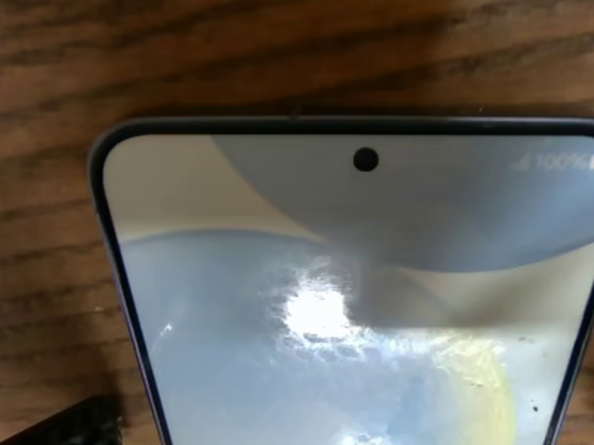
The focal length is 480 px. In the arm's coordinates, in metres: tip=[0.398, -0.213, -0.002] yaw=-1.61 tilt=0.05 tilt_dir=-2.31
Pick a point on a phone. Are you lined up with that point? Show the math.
Phone: pixel (367, 294)
Where the gripper would land: (347, 422)
Gap right in the picture ≈ 0.003 m
Gap up in the picture ≈ 0.033 m
Picture right, in the arm's axes = (cos(yaw), sin(yaw)) = (cos(-1.61), sin(-1.61)) = (-0.039, -0.999)
Picture up, in the arm's axes = (-sin(yaw), cos(yaw)) = (0.999, -0.039)
Move = gap right · picture right + gap up · picture up = 0.003 · (-0.039, -0.999) + 0.033 · (0.999, -0.039) = (0.033, -0.004) m
New position = tip + move = (0.398, -0.213) + (0.033, -0.004) = (0.431, -0.217) m
Distance to move = √(0.033² + (-0.004)²) = 0.033 m
Lined up (within 0.02 m)? 0.033 ≥ 0.02, so no
